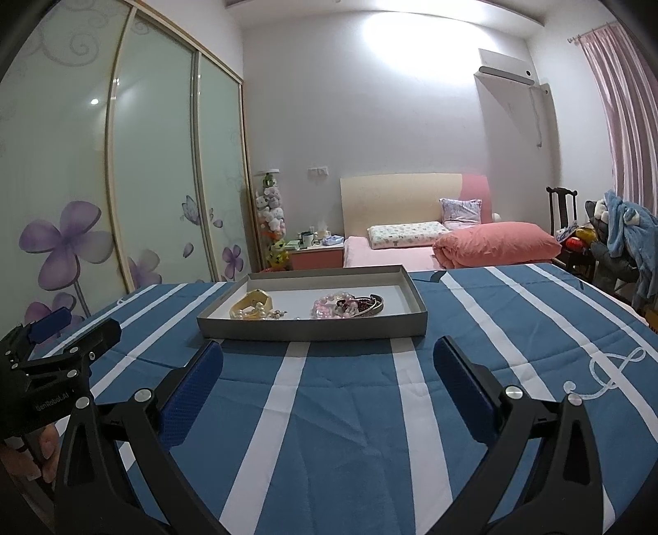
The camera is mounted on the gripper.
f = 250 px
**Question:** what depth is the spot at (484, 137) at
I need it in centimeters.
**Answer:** 196.9 centimeters

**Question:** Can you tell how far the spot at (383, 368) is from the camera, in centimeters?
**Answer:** 25.5 centimeters

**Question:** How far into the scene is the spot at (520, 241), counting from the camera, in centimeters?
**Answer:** 104.4 centimeters

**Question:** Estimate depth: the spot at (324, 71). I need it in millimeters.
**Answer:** 1951 millimeters

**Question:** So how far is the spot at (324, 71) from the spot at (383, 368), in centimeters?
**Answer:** 264.5 centimeters

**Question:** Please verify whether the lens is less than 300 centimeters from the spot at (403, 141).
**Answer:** yes

